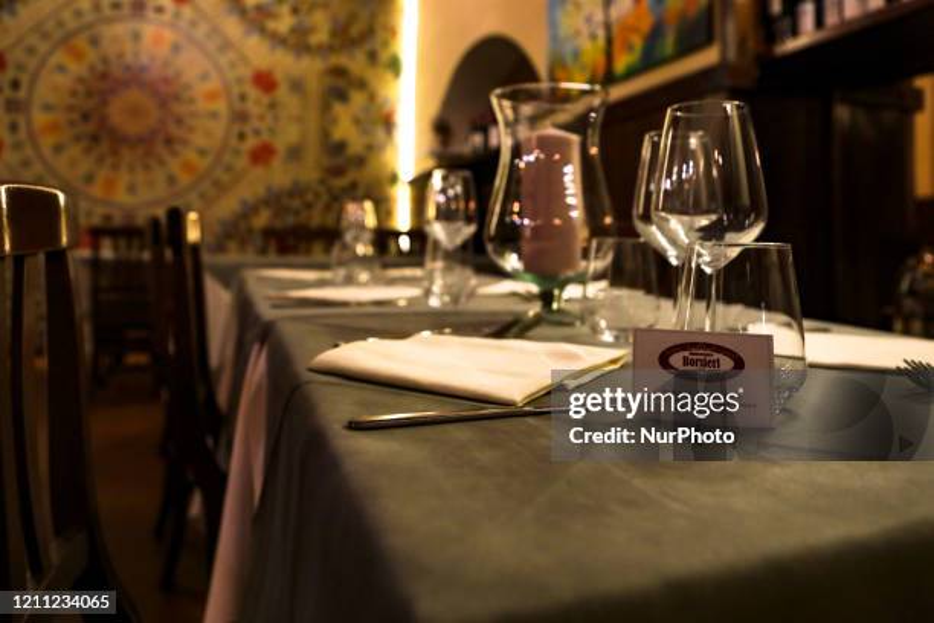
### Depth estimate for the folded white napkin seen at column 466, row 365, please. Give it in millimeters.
Roughly 939 mm.

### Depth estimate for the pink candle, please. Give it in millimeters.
Roughly 1246 mm.

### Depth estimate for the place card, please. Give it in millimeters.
Roughly 806 mm.

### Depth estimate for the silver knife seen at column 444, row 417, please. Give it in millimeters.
Roughly 816 mm.

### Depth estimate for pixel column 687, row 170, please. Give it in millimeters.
Roughly 959 mm.

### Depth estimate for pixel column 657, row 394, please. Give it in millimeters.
Roughly 823 mm.

